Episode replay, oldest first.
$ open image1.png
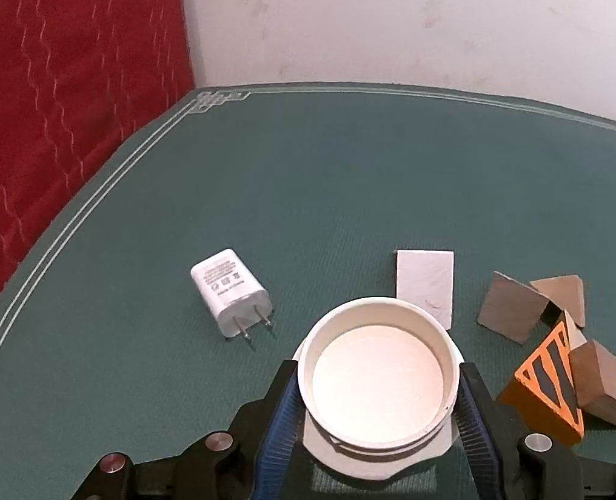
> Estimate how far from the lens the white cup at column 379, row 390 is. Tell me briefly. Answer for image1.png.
Roughly 0.108 m.
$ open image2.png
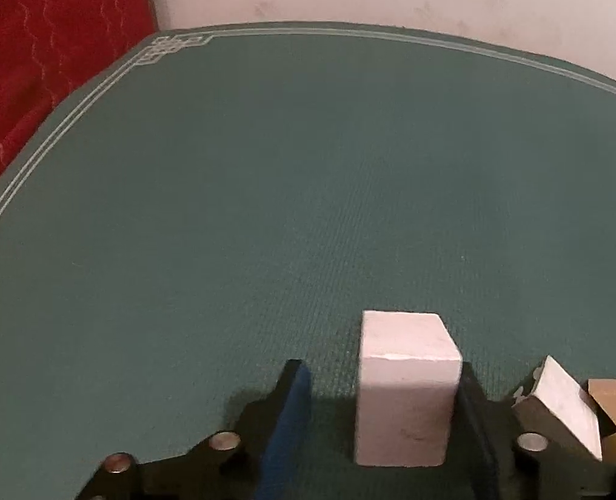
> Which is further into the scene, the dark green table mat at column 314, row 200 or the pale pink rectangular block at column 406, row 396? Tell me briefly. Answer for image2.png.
Looks like the dark green table mat.
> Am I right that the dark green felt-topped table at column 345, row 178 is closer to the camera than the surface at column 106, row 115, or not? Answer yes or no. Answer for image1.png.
Yes.
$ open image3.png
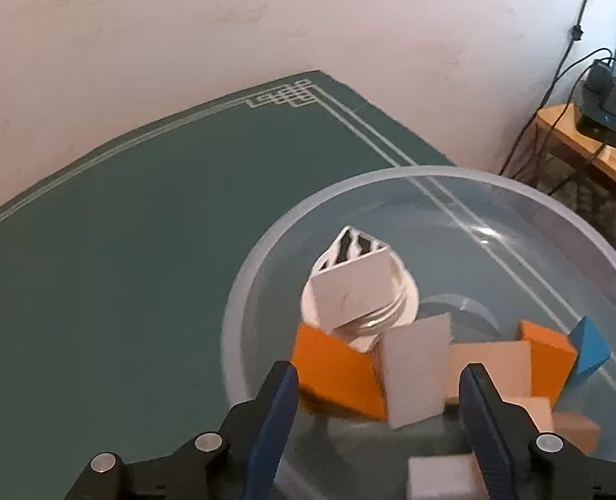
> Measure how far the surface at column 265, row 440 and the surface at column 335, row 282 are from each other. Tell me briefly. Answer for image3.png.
They're about 0.087 m apart.
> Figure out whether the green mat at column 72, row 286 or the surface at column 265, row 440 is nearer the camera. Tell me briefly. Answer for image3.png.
Looks like the surface at column 265, row 440.
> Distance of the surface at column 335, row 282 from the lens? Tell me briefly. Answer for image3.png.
Maybe 0.160 m.
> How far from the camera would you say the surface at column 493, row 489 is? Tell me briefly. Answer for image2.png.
It's 0.056 m away.
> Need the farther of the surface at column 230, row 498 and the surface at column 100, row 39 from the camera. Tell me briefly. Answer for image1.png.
The surface at column 100, row 39.
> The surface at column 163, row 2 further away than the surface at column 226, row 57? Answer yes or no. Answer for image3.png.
No.
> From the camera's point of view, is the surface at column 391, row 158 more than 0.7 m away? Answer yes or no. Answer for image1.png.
No.
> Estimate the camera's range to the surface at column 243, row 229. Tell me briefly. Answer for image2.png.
Its depth is about 0.174 m.
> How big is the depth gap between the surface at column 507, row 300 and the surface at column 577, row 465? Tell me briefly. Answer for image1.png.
Looks like 0.105 m.
